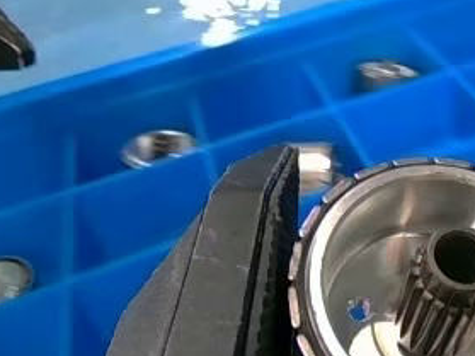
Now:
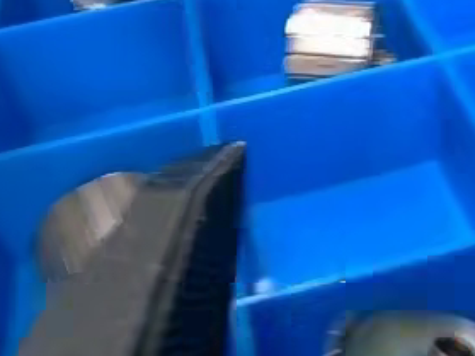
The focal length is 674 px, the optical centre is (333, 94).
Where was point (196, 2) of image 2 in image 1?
[212, 154]
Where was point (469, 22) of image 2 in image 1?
[402, 146]
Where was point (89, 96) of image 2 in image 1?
[143, 226]
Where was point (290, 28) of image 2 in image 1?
hidden
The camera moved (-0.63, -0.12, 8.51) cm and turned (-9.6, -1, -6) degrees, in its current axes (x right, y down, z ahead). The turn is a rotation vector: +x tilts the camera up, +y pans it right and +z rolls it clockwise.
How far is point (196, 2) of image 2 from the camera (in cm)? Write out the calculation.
In image 1: (212, 154)
Lens distortion: small
Corrected for the turn = (212, 154) rotated by (9.6, 1, 6) degrees = (224, 29)
Shift in x = 224 − 196 = 28 px
Pixels from centre = 224 − 333 = -109 px
Depth = (focal length × move right − pixels from centre × move ahead) / shift = (674 × (-0.63) − (-109) × 8.51) / 28 = (-424.62 − (-927.59)) / 28 = 502.97 / 28 = 18.0 cm
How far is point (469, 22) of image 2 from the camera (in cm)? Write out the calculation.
In image 1: (402, 146)
Lens distortion: small
Corrected for the turn = (402, 146) rotated by (9.6, 1, 6) degrees = (414, 41)
Shift in x = 414 − 469 = -55 px
Pixels from centre = 414 − 333 = 81 px
Depth = (focal length × move right − pixels from centre × move ahead) / shift = (674 × (-0.63) − 81 × 8.51) / (-55) = (-424.62 − 689.31) / (-55) = -1113.93 / (-55) = 20.3 cm
